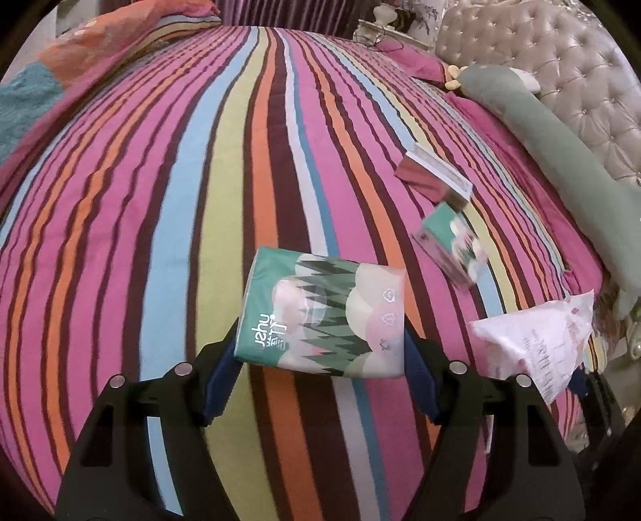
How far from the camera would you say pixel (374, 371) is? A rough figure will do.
9 centimeters.
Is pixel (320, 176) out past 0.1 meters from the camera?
Yes.
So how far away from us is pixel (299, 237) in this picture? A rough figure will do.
18 centimeters.
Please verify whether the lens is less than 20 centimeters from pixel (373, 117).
No.
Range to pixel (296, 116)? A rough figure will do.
27 centimeters.
